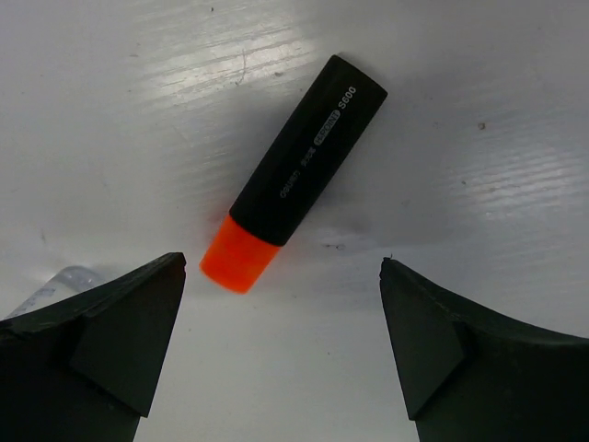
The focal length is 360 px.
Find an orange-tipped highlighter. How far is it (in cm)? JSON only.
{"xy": [328, 122], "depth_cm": 12.7}
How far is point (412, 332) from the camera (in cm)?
10.7
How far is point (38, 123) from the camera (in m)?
0.152
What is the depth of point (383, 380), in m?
0.200
